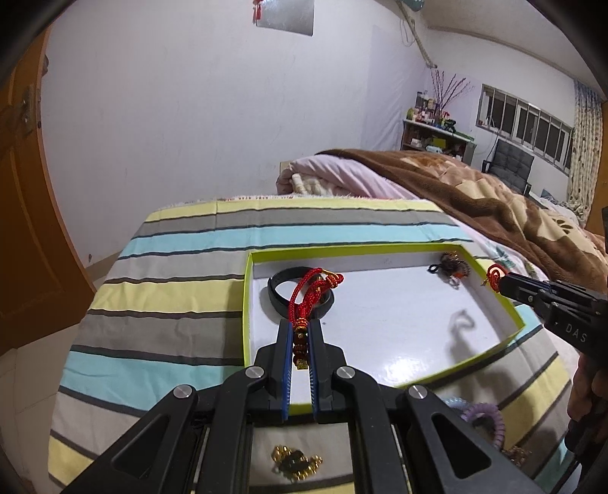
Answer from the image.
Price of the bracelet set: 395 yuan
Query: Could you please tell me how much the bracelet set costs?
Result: The bracelet set costs 395 yuan.
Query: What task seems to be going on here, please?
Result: Picking up and sorting bracelets or small accessories
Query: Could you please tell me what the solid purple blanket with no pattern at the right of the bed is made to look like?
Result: The blanket there is actually brown and tan with a pattern, not solid purple.
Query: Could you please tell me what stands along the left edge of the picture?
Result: A brown door
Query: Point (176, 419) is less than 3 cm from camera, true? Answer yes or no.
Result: no
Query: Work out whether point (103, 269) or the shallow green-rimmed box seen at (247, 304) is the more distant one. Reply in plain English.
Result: Point (103, 269), I'd say.
